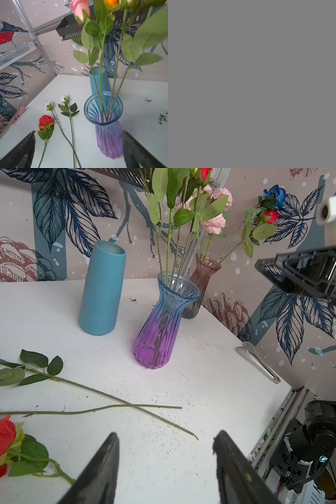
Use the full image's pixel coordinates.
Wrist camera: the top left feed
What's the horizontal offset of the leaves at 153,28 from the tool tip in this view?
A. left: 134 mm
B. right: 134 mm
B
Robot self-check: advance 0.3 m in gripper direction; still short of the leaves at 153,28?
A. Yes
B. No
B
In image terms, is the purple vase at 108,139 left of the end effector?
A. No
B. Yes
A
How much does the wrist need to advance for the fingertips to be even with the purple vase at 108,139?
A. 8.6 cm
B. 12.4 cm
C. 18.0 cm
B
